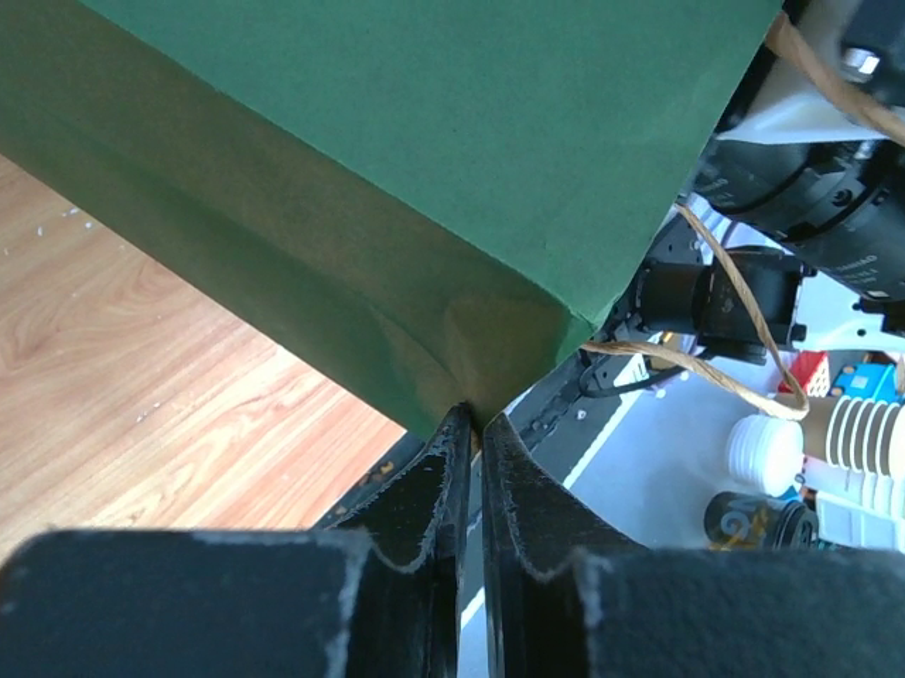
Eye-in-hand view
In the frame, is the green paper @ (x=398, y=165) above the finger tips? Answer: yes
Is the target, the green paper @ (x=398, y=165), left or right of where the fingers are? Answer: left
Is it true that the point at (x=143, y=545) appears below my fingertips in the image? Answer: yes
